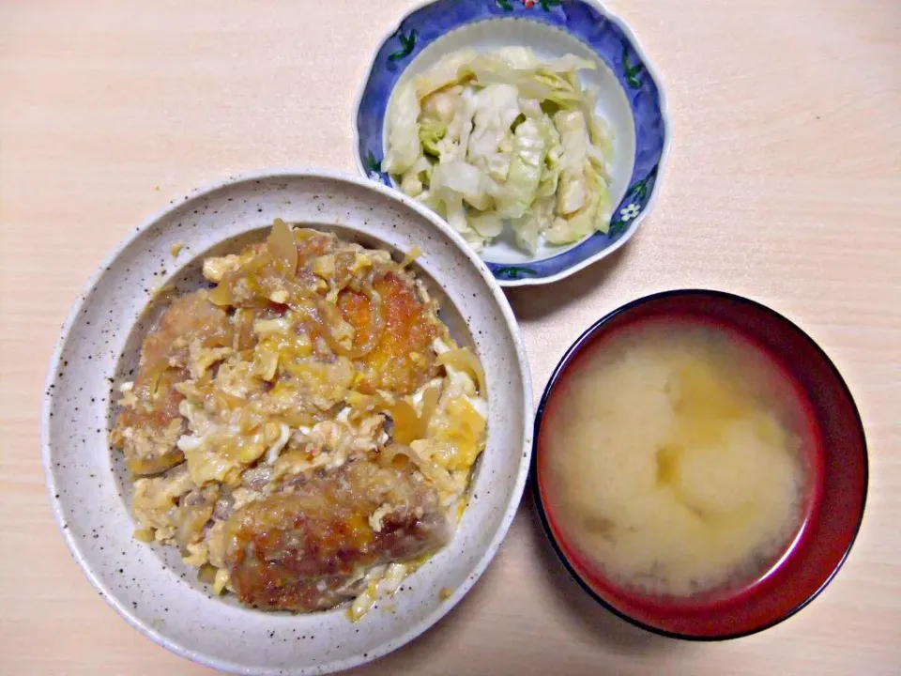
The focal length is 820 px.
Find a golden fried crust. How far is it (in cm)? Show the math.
Location: (328, 535)
Endpoints: (229, 571), (437, 499)
Span in pixels = √((437 − 229)² + (571 − 499)²) = 220 px
Actual span ≈ 7.5 cm
Distance from the camera = focal length × actual span ÷ span in pixels = 820 × 7.5 ÷ 220 = 28.0 cm
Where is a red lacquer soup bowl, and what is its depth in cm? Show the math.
Location: (822, 476)
Endpoints: (732, 637), (735, 296)
Span in pixels = √((735 − 732)² + (637 − 296)²) = 341 px
Actual span ≈ 11.7 cm
Distance from the camera = focal length × actual span ÷ span in pixels = 820 × 11.7 ÷ 341 = 28.1 cm
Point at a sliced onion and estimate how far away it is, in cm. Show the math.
Location: (283, 246)
Endpoints: (275, 220), (292, 276)
Span in pixels = √((292 − 275)² + (276 − 220)²) = 59 px
Actual span ≈ 2.1 cm
Distance from the camera = focal length × actual span ÷ span in pixels = 820 × 2.1 ÷ 59 = 29.2 cm
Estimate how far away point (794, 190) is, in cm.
35.4
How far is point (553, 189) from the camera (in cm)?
33.7
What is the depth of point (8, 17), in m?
0.364
